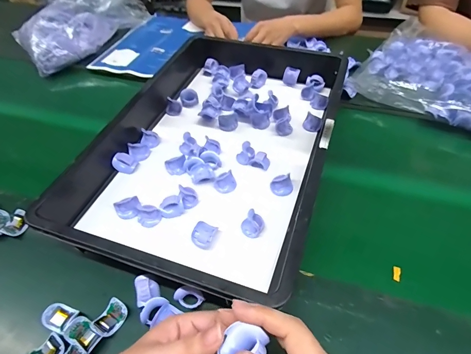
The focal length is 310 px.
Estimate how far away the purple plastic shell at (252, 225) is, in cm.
46.5
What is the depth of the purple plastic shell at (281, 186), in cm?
51.3
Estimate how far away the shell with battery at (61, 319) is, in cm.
39.6
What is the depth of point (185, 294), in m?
0.392
